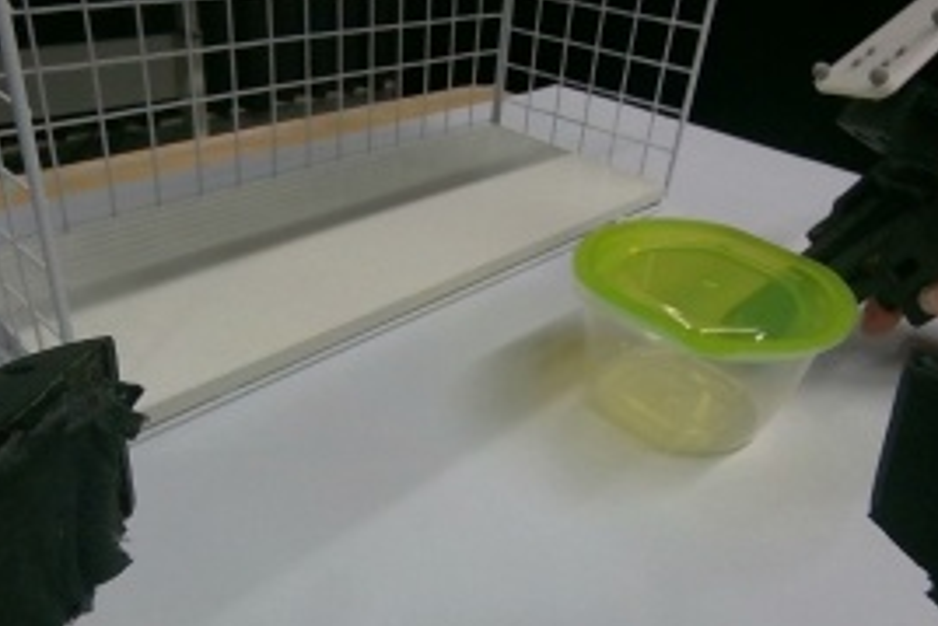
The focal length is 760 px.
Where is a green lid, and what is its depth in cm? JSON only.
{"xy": [747, 302], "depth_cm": 31.7}
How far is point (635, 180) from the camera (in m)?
0.514
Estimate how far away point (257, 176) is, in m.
0.462
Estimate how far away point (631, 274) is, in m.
0.318
